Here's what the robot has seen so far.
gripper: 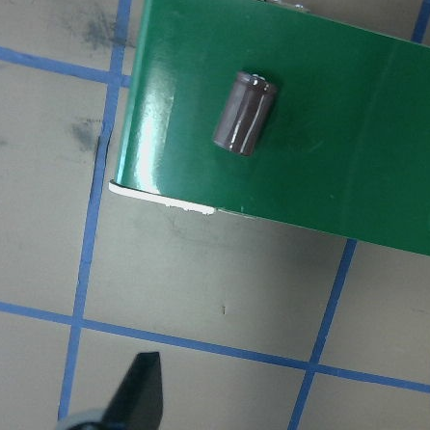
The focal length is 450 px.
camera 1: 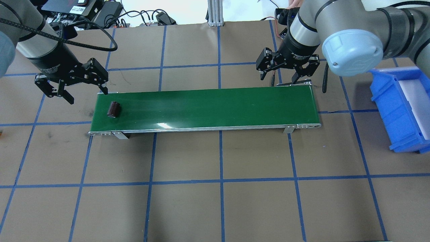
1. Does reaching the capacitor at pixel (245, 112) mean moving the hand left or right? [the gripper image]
left
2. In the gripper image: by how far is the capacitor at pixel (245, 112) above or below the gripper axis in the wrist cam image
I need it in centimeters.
10.1cm up
